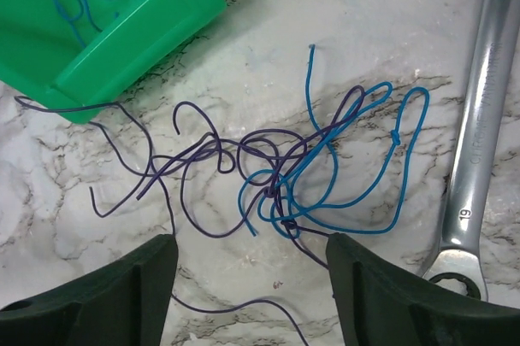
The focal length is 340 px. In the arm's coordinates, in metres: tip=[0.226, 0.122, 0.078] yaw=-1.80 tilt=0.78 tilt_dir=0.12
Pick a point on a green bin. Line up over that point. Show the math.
Green bin: pixel (119, 51)
Where the gripper would land: (288, 215)
Error right in the picture ≈ -0.083 m
Error up in the picture ≈ 0.095 m
Picture right, in the arm's axes = (cos(yaw), sin(yaw)) = (cos(-1.80), sin(-1.80)) = (-0.227, -0.974)
Picture up, in the arm's axes = (-sin(yaw), cos(yaw)) = (0.974, -0.227)
Move = error right × picture right + error up × picture up = -0.083 × (-0.227, -0.974) + 0.095 × (0.974, -0.227) = (0.111, 0.059) m
Goal = tip + move = (0.226, 0.122) + (0.111, 0.059) = (0.337, 0.181) m
Distance to move = √(0.111² + 0.059²) = 0.126 m
Lined up before the move (within 0.02 m)? 0.126 ≥ 0.02, so no
